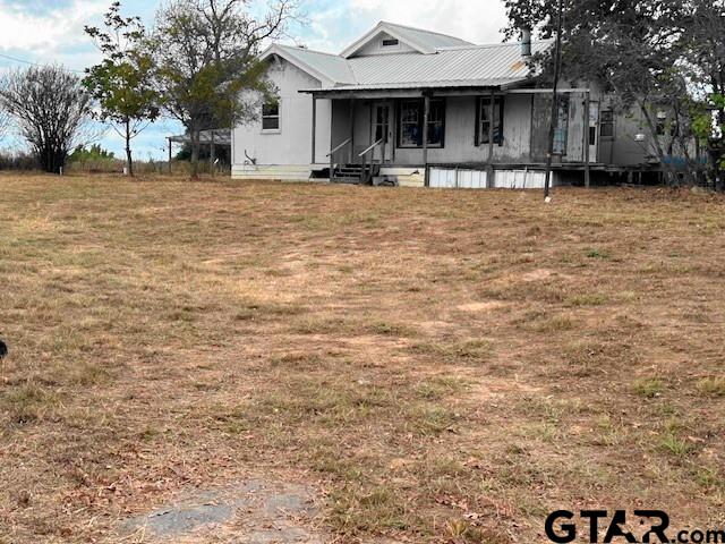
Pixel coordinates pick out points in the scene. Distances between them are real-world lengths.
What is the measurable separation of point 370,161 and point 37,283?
1705 centimetres

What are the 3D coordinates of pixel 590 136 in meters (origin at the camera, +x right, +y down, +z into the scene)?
(6.84, -4.06, 23.89)

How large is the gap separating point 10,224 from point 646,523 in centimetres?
1261

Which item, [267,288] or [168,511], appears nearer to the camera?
[168,511]

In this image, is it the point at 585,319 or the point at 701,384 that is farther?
the point at 585,319

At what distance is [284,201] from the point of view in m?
17.1

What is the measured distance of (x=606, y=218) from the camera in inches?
490

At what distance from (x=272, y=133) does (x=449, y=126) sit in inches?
256

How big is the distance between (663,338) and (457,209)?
8816 millimetres

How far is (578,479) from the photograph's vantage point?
3490 mm

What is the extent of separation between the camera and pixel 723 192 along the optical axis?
17.3 meters

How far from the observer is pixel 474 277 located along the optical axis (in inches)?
349

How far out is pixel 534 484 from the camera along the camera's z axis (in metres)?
3.45

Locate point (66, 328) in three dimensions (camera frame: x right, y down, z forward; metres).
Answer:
(-2.33, 0.44, 6.27)

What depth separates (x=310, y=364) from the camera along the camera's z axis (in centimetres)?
540

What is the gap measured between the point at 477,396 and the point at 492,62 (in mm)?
21372

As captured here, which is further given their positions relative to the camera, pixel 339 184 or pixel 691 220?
pixel 339 184

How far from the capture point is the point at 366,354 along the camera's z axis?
5.73 m

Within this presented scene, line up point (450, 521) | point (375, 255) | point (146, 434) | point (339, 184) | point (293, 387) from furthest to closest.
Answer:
point (339, 184), point (375, 255), point (293, 387), point (146, 434), point (450, 521)

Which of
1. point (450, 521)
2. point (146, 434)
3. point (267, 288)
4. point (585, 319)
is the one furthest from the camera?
point (267, 288)

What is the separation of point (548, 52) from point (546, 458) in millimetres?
19171

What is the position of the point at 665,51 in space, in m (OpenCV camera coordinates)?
(6.86, -4.99, 18.06)

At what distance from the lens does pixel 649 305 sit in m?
6.86
